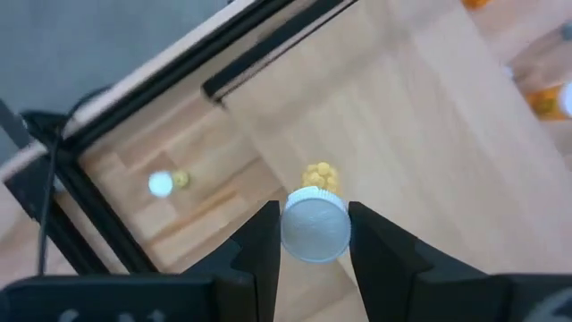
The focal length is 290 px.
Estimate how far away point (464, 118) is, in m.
0.23
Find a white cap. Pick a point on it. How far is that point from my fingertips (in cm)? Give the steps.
Where the fingertips would meet: at (315, 214), depth ≈ 11.0 cm
White cap: at (315, 220), depth ≈ 10.1 cm
Ahead = object depth - fingertip depth = 10.1 - 11.0 = -0.9 cm
Right of the fingertips ≈ -0.1 cm
Down from the fingertips ≈ 0.1 cm
Distance = sqrt(ahead^2 + right^2 + down^2) = sqrt((-0.9)^2 + (-0.1)^2 + 0.1^2) = 0.9 cm
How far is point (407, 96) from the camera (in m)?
0.23
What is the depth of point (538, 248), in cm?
23.6
